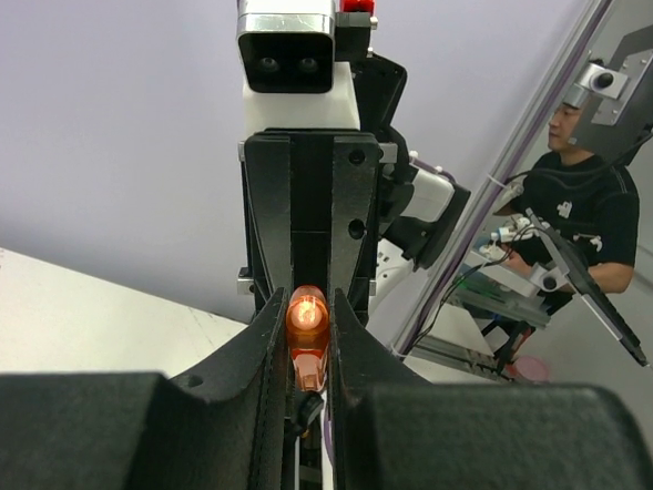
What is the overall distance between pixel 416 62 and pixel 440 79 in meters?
0.048

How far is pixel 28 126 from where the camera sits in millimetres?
703

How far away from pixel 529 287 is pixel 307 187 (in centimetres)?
73.6

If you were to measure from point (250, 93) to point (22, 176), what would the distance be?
2.337 ft

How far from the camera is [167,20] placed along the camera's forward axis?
2.121ft

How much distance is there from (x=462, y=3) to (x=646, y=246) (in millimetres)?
2555

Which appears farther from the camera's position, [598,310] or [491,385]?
[598,310]

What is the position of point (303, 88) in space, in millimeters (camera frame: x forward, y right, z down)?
(208, -11, -75)

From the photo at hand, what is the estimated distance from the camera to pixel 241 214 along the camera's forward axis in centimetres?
78.0

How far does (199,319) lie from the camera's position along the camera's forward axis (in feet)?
2.572

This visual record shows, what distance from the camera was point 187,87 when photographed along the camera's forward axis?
27.05 inches

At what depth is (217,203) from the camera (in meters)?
0.769

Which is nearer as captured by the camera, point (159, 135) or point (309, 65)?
point (309, 65)

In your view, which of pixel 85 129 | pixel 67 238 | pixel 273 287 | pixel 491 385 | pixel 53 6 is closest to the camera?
pixel 491 385

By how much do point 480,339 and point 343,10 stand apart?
3.656ft

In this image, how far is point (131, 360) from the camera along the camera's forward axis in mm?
638

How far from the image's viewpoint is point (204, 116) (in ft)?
2.321

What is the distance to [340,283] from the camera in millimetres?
193

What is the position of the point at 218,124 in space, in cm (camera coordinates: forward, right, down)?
(71.3, -17.7, -19.8)

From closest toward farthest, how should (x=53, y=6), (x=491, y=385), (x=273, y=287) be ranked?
(x=491, y=385) → (x=273, y=287) → (x=53, y=6)

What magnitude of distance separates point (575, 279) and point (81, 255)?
0.832 metres

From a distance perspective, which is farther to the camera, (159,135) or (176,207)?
(176,207)

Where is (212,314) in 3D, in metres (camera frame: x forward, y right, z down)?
(0.813, -0.214, 0.130)
